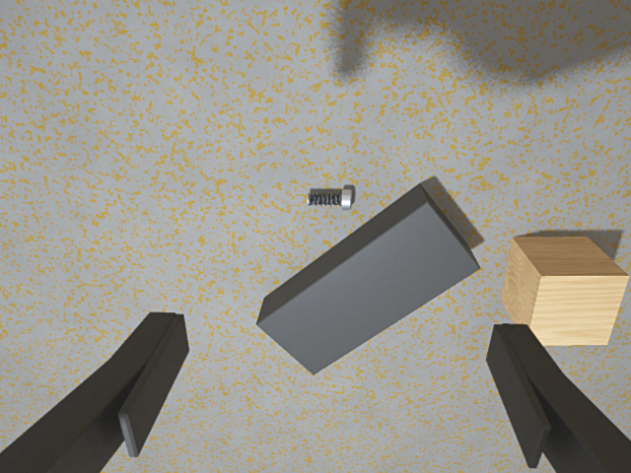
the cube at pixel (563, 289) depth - 279 mm.
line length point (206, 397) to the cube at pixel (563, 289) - 324 mm.
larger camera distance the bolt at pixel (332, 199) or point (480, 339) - Point (480, 339).
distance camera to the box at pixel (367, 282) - 310 mm.
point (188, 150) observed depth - 316 mm.
